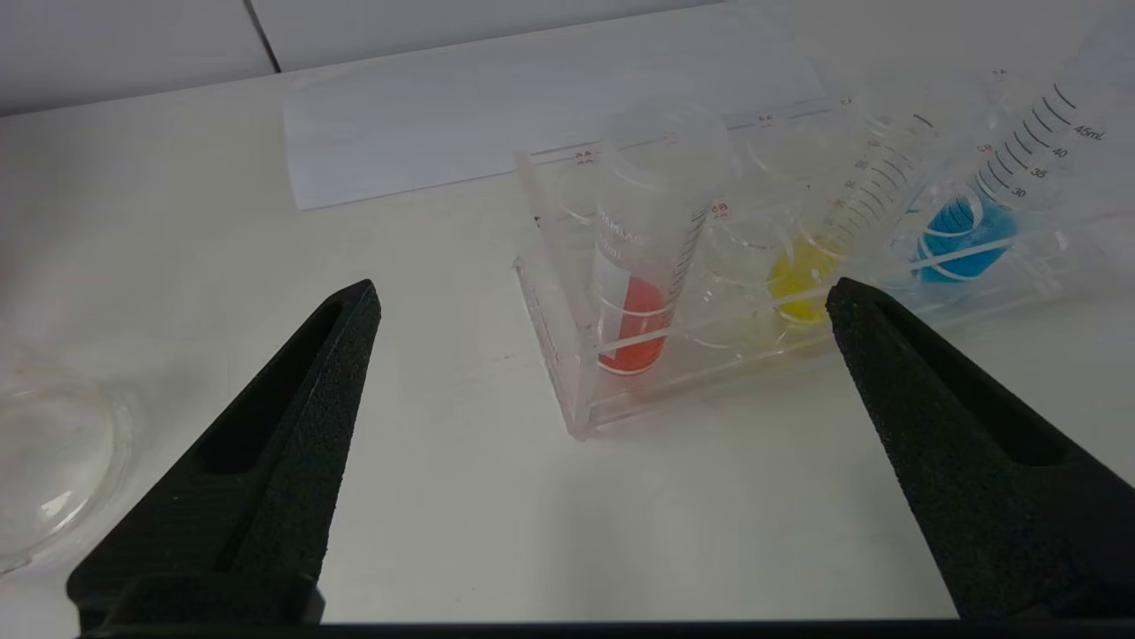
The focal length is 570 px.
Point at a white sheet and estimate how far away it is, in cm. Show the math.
Position in the image: (419, 121)
Endpoints: (286, 144), (790, 49)
Size in the image = √((790 - 286)² + (144 - 49)²) = 513 px
Actual size ≈ 30.1 cm
Distance = focal length × actual size / size in the image = 570 × 30.1 / 513 = 33.4 cm
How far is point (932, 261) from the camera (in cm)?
21.9
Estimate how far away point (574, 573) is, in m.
0.202
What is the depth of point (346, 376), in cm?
10.1
